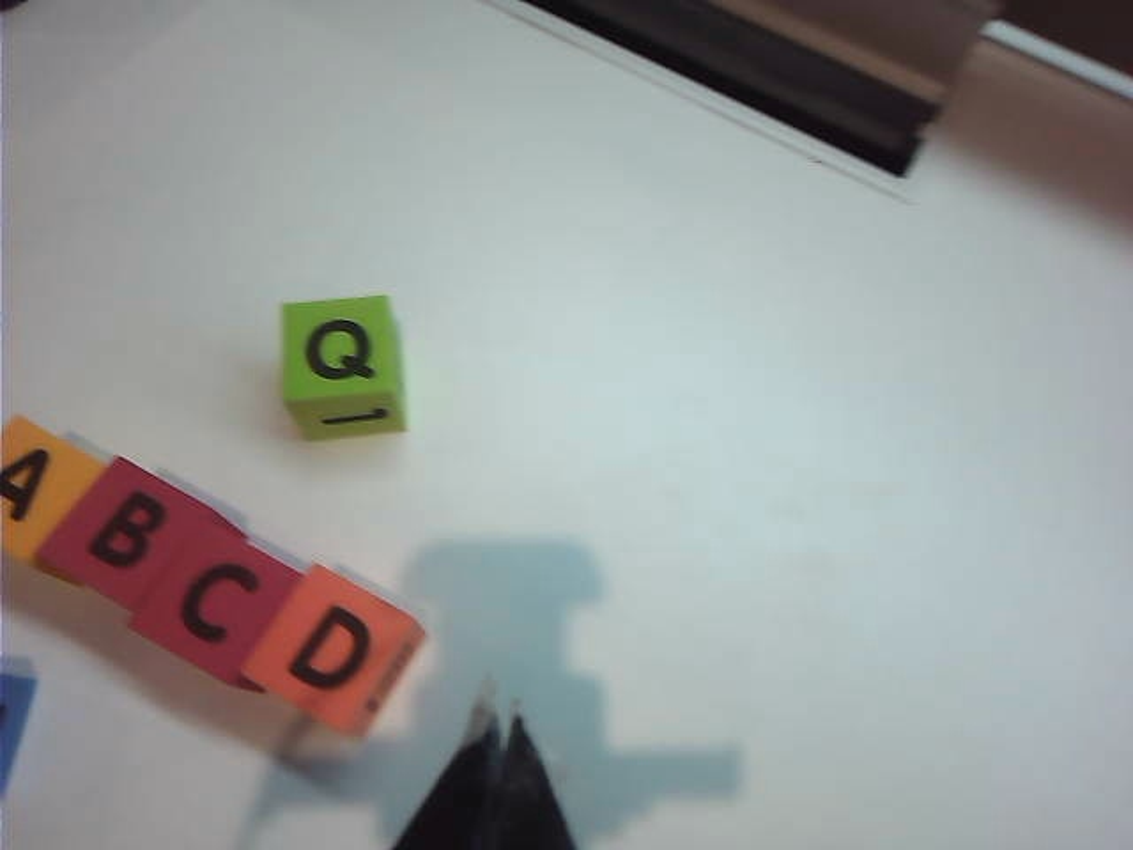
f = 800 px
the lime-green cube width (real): 5.3 cm
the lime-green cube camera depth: 36.8 cm
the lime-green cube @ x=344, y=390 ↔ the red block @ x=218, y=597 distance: 10.2 cm
